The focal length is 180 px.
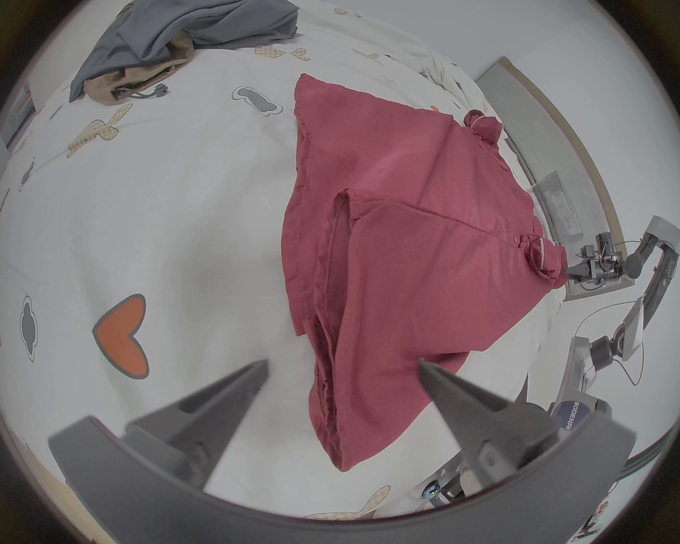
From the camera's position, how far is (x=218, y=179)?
0.09m

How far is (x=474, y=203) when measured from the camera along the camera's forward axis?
0.17 metres

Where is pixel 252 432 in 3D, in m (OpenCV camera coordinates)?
(-0.045, 0.084, 0.071)

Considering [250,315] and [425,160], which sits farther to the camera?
[425,160]

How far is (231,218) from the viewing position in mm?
92

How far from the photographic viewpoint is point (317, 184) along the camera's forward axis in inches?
4.43

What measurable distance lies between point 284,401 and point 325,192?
12.5 cm

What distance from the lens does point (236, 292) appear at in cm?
8.6

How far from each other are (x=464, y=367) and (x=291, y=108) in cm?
28.5

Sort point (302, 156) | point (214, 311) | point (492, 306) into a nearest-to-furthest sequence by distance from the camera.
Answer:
point (214, 311)
point (302, 156)
point (492, 306)

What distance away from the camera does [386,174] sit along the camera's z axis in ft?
0.41

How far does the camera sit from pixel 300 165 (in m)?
0.11

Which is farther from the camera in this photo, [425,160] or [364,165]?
[425,160]

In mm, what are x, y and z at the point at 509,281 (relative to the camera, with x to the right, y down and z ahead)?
(196, 10, 164)

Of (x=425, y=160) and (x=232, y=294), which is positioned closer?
(x=232, y=294)

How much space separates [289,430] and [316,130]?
8.01 inches

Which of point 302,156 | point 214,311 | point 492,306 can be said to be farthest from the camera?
point 492,306

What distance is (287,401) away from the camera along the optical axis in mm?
83

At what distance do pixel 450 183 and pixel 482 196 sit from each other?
0.07m

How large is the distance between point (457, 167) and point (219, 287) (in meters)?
0.26

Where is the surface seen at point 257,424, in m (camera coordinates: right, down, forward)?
(-0.042, 0.079, 0.074)

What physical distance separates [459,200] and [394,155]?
0.275ft

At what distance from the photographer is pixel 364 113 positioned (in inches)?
5.89
